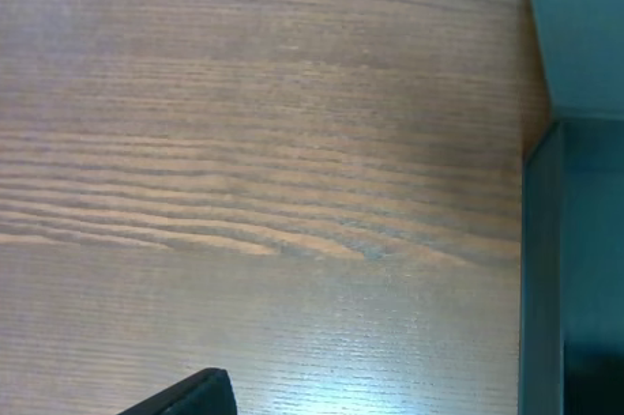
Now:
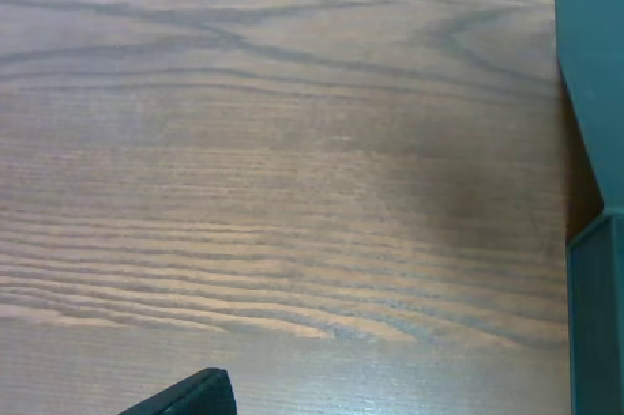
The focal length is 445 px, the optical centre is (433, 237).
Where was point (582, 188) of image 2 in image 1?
[542, 103]
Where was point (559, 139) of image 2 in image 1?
[520, 50]
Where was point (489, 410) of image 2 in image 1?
[437, 326]
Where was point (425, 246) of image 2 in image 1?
[375, 162]
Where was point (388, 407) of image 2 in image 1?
[335, 323]
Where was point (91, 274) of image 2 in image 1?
[24, 189]
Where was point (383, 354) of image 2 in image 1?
[330, 271]
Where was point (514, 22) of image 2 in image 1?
out of view
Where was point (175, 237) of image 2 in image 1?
[112, 152]
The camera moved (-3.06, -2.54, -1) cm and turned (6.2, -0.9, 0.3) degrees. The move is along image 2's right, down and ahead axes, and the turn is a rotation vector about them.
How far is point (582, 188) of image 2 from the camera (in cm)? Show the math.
Match in image 1: (542, 103)
Lens distortion: small
With the camera's turn undone = (542, 103) rotated by (-6.2, 0.9, -0.3) degrees = (546, 153)
Disparity in x = 546 - 582 = -36 px
Pixels from centre = 546 - 433 = 113 px
Depth = (focal length * move right - pixels from centre * move ahead) / disparity = (445 * (-3.06) - 113 * (-1)) / (-36) = (-1361.7 - (-113)) / (-36) = -1248.7 / (-36) = 34.7 cm
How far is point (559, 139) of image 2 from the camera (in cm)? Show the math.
Match in image 1: (520, 50)
Lens distortion: small
With the camera's turn undone = (520, 50) rotated by (-6.2, 0.9, -0.3) degrees = (523, 103)
Disparity in x = 523 - 559 = -36 px
Pixels from centre = 523 - 433 = 90 px
Depth = (focal length * move right - pixels from centre * move ahead) / disparity = (445 * (-3.06) - 90 * (-1)) / (-36) = (-1361.7 - (-90)) / (-36) = -1271.7 / (-36) = 35.3 cm
